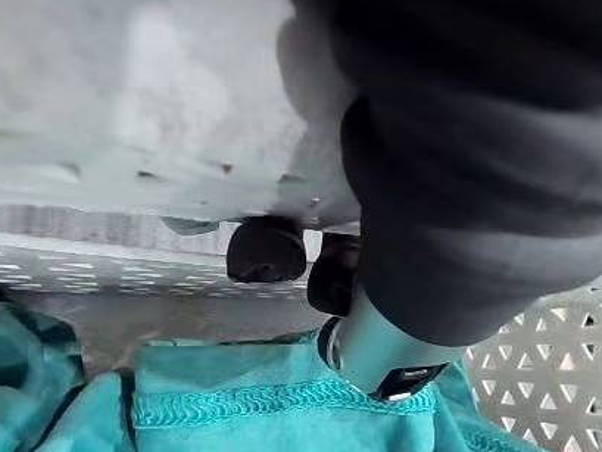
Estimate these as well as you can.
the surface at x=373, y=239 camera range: 69 millimeters
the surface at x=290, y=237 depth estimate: 98 millimeters
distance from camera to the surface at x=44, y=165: 70 millimeters
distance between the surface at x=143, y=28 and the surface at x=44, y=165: 27 millimeters
